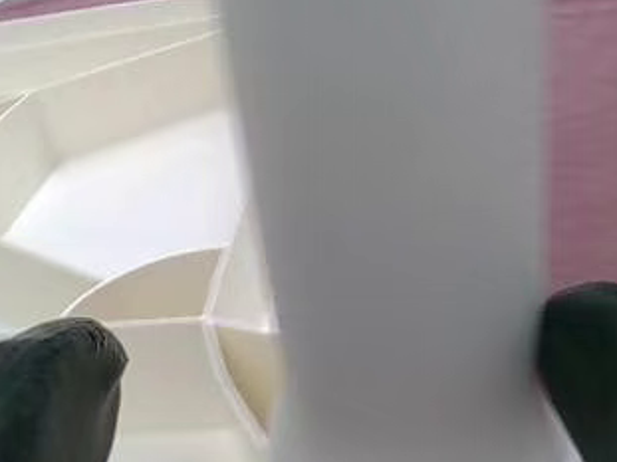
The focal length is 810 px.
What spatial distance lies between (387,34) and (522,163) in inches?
0.87

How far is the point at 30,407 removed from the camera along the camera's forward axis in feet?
0.233

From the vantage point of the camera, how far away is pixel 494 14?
84mm

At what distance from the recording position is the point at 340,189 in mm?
88

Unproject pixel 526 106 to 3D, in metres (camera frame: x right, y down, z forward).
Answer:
(0.024, -0.013, 0.090)

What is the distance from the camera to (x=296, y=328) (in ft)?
0.322

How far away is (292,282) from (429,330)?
0.017 m

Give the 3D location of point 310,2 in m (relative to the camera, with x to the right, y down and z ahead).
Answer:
(0.000, -0.023, 0.081)

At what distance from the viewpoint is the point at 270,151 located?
3.57 inches

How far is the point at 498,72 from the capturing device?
0.086 m

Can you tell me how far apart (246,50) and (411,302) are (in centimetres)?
3.3

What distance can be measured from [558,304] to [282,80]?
42mm

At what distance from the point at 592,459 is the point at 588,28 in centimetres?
34.2

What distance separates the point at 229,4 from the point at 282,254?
0.029 meters

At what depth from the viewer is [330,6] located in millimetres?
81

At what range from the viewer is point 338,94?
8.4 centimetres

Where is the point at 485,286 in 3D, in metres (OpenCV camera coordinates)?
(0.020, 0.007, 0.094)

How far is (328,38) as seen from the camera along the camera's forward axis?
0.270 feet
